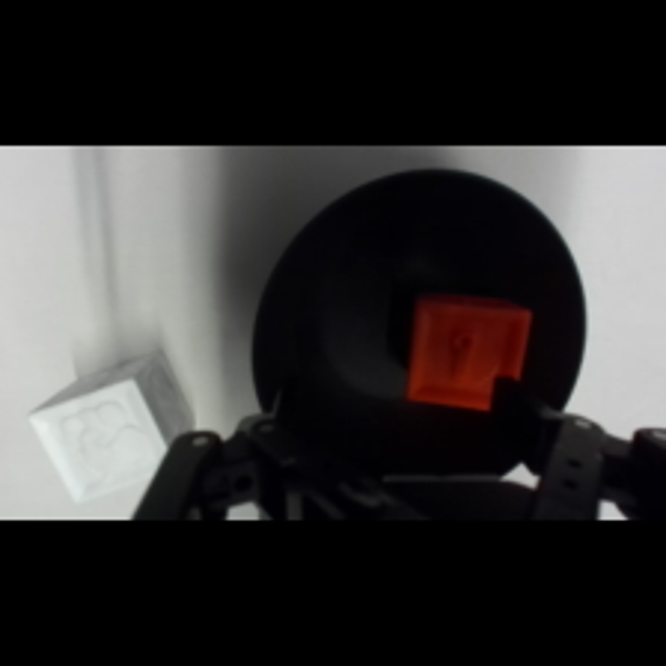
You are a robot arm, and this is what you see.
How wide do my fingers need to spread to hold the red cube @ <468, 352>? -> It's about 6.2cm across.
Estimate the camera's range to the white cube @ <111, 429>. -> The depth is 18.0cm.
